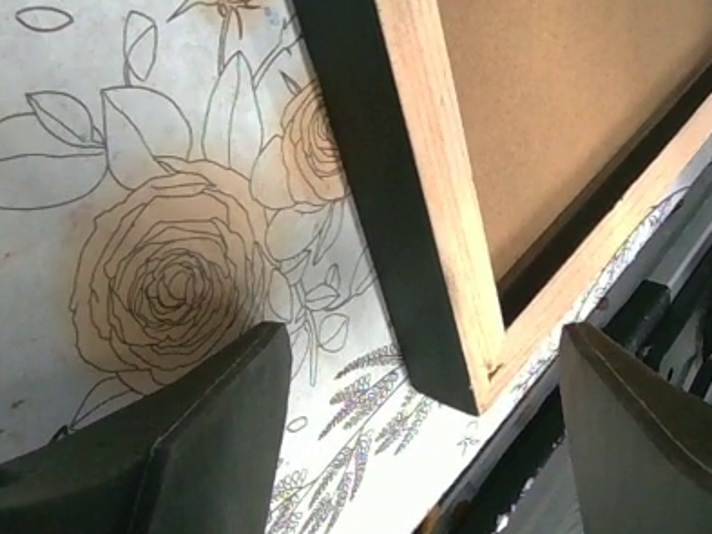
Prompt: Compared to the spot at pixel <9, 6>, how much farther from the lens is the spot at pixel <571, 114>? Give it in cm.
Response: 10 cm.

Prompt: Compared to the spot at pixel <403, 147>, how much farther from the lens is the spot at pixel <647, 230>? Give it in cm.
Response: 13 cm.

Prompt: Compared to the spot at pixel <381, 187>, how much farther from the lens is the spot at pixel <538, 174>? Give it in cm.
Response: 5 cm.

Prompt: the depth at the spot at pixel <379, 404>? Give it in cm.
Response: 19 cm.

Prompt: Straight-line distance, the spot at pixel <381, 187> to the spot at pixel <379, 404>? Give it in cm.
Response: 6 cm.

